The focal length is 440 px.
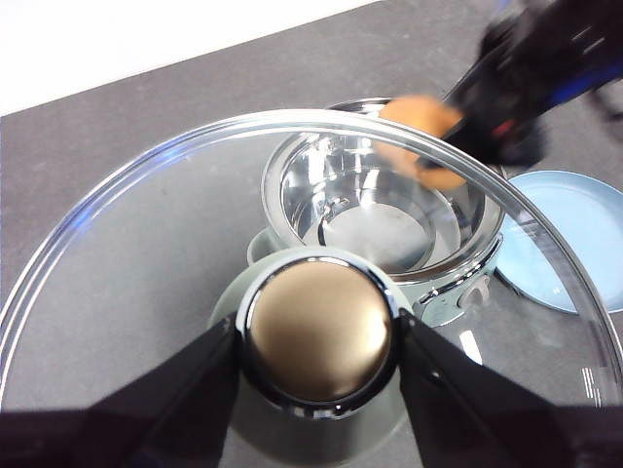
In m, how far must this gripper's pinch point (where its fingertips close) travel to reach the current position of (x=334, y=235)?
0.343

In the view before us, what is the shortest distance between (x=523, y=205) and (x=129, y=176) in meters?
0.152

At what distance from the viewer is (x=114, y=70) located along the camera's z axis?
758 millimetres

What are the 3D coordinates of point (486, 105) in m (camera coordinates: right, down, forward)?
(0.122, -0.094, 0.324)

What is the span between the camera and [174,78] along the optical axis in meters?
0.781

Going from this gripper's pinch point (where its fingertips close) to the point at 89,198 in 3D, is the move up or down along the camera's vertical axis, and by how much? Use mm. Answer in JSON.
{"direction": "up", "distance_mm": 40}

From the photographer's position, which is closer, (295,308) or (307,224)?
(295,308)

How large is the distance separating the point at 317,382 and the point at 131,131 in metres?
0.701

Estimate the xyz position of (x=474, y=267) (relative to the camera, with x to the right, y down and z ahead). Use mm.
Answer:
(138, 29, 391)

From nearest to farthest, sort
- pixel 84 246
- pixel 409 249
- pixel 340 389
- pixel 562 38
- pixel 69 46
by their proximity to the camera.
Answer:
pixel 340 389 → pixel 562 38 → pixel 409 249 → pixel 84 246 → pixel 69 46

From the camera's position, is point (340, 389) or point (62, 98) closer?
point (340, 389)

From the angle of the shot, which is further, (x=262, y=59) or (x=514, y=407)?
(x=262, y=59)

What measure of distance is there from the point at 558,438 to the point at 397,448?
409 mm

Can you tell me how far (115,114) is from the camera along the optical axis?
28.95 inches

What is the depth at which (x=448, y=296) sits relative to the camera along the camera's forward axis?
0.397 m

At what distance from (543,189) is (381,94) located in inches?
11.37

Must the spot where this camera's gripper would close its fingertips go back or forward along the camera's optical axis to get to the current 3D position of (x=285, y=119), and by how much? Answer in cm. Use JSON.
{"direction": "forward", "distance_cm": 5.8}

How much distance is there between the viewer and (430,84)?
719mm

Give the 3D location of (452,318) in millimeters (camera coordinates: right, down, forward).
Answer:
(132, 83, 440)

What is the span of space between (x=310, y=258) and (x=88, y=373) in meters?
0.460

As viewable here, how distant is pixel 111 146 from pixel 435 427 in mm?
712

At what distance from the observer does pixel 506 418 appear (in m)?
0.070

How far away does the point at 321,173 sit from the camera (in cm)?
47.7

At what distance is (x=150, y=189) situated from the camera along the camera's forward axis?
0.630 m

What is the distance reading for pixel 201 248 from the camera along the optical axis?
1.850 ft

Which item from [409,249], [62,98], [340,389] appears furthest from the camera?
[62,98]

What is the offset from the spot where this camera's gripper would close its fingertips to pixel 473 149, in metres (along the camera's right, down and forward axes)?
(0.118, -0.092, 0.205)
